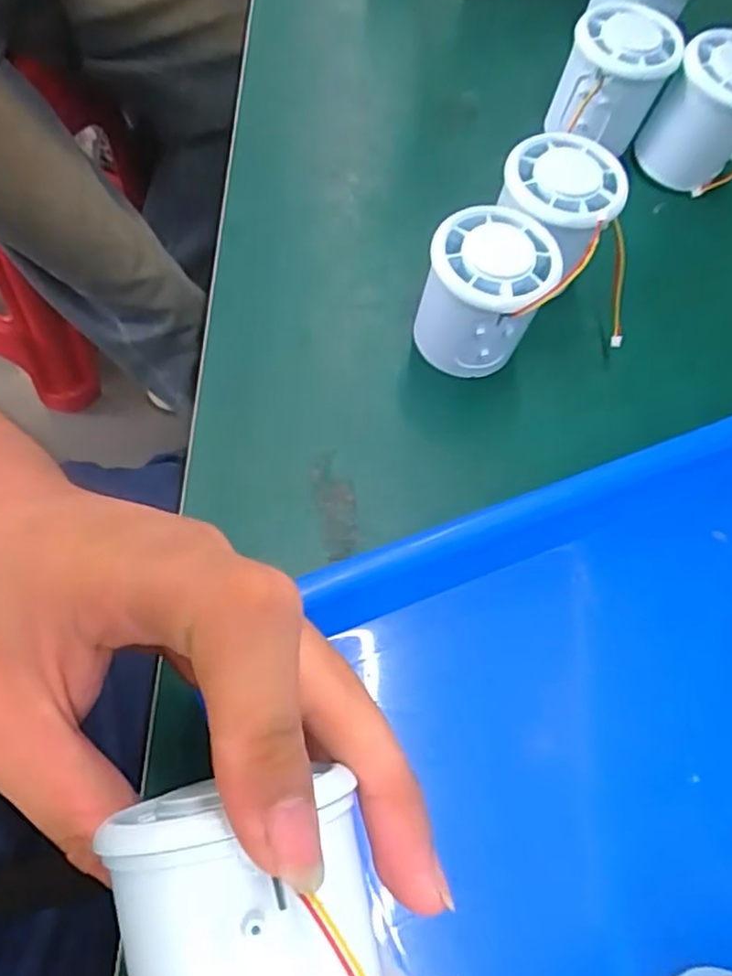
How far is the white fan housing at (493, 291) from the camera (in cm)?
32.8
